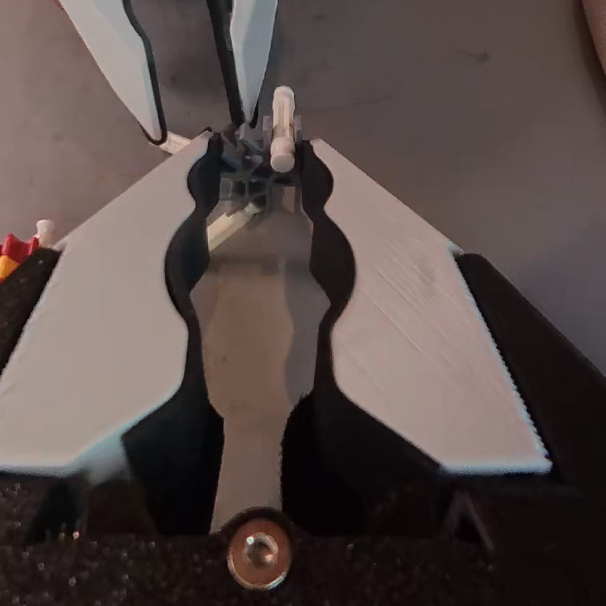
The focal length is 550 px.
How far back from the lens is the point at x=461, y=276? Round it. The camera is 4 in from the point at x=461, y=276.
Measure the straight-line distance from the point at x=231, y=328 to the point at x=523, y=175. Round it. 4 in
what is distance between the point at x=554, y=298 and the point at x=381, y=366
Round it. approx 4 in
is the point at x=103, y=330 closer than 8 in to the camera Yes
I'd like to know the distance between the point at x=103, y=330 and the point at x=461, y=276. Round it. Best guess: 2 in.
